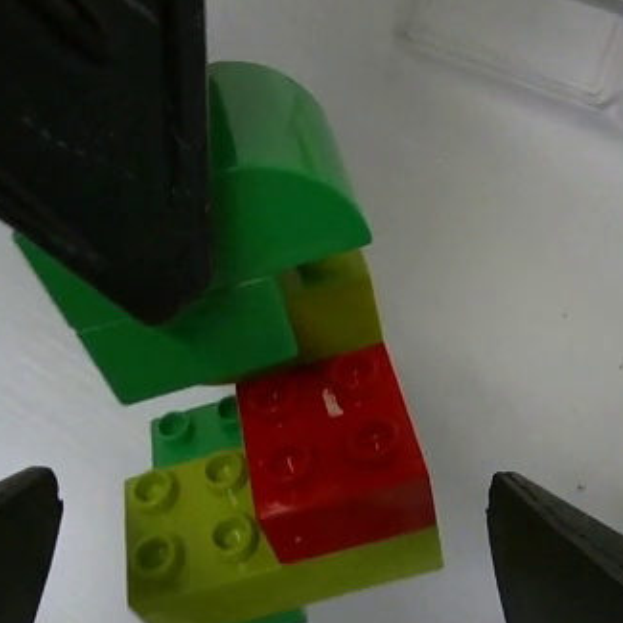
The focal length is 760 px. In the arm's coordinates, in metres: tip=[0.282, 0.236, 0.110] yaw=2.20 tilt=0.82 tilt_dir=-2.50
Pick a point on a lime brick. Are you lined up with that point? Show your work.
Lime brick: pixel (207, 574)
Where the gripper would land if lowered vertically: (269, 487)
Error right in the picture: about -0.011 m
Error up in the picture: about -0.015 m
Picture right, in the arm's axes = (cos(yaw), sin(yaw)) = (cos(2.20), sin(2.20)) = (-0.589, 0.808)
Picture up, in the arm's axes = (-sin(yaw), cos(yaw)) = (-0.808, -0.589)
Move = error right * picture right + error up * picture up = -0.011 * (-0.589, 0.808) + (-0.015) * (-0.808, -0.589) = (0.019, 0.000) m
New position = tip + move = (0.282, 0.236) + (0.019, 0.000) = (0.301, 0.236) m
Distance to move = sqrt(0.019^2 + 0.000^2) = 0.019 m
Lined up (within 0.02 m)? 0.019 < 0.02, so yes
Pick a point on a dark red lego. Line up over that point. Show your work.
Dark red lego: pixel (330, 443)
Where the gripper would land if lowered vertically: (269, 487)
Error right in the picture: about 0.012 m
Error up in the picture: about 0.010 m
Picture right, in the arm's axes = (cos(yaw), sin(yaw)) = (cos(2.20), sin(2.20)) = (-0.589, 0.808)
Picture up, in the arm's axes = (-sin(yaw), cos(yaw)) = (-0.808, -0.589)
Move = error right * picture right + error up * picture up = 0.012 * (-0.589, 0.808) + 0.010 * (-0.808, -0.589) = (-0.015, 0.004) m
New position = tip + move = (0.282, 0.236) + (-0.015, 0.004) = (0.267, 0.240) m
Distance to move = sqrt((-0.015)^2 + 0.004^2) = 0.016 m
Lined up already (within 0.02 m)? 0.016 < 0.02, so yes
